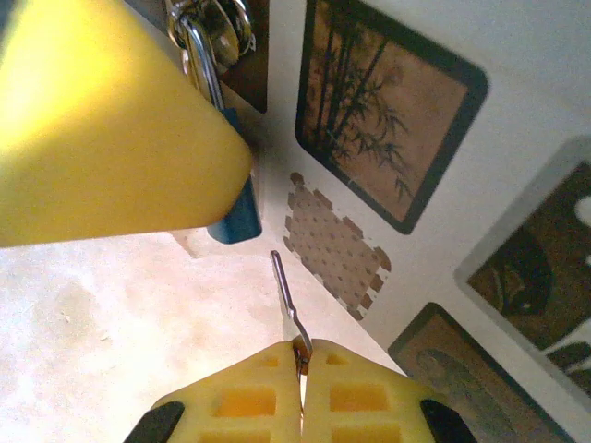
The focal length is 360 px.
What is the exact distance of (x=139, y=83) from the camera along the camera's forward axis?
0.04 metres

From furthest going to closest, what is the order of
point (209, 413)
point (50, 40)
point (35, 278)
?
point (35, 278) > point (209, 413) > point (50, 40)

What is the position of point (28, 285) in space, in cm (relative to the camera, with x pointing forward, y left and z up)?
(13.7, 10.2, -2.3)

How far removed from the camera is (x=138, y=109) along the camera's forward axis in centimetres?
4.6

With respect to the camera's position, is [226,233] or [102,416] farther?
[102,416]

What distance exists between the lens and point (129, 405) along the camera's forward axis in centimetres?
11.4

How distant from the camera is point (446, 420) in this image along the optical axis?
59mm

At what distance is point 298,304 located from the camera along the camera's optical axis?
0.416 feet

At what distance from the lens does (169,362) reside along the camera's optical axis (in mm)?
120

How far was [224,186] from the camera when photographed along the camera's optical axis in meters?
0.06

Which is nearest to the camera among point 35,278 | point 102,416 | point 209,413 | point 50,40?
point 50,40

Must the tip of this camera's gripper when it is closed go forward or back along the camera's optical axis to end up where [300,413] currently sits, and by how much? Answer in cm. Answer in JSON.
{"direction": "back", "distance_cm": 3.0}

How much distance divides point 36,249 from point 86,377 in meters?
0.06

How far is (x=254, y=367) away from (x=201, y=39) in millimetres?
66

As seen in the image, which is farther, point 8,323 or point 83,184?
point 8,323

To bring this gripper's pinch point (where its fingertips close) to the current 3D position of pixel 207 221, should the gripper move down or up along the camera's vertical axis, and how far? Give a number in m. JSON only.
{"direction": "up", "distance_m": 0.036}

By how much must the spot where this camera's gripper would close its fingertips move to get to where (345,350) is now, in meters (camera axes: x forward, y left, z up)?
(-0.008, -0.011, 0.006)

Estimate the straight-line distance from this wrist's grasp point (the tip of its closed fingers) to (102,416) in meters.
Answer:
0.07

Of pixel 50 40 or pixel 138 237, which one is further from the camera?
pixel 138 237

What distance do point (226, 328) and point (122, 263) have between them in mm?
50

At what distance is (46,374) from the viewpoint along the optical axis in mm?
120

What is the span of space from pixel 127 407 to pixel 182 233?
6.3 centimetres

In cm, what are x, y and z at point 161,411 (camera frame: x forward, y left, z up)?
(6.2, 2.3, -3.2)

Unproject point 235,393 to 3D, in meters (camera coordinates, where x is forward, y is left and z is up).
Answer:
(0.071, 0.012, -0.033)

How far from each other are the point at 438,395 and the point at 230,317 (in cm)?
7.8

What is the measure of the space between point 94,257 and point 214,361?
0.212ft

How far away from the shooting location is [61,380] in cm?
11.9
